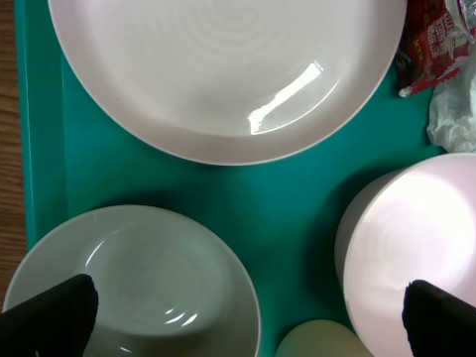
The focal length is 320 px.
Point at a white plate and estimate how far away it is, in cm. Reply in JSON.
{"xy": [221, 68], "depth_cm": 18.5}
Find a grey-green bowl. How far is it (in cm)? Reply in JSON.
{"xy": [132, 288], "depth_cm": 19.3}
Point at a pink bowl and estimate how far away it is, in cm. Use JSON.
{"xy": [444, 243], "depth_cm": 20.6}
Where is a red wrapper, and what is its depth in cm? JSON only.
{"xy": [434, 40], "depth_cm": 15.8}
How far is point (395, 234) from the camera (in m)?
0.203
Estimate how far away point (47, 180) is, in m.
0.178
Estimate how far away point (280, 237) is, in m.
0.199
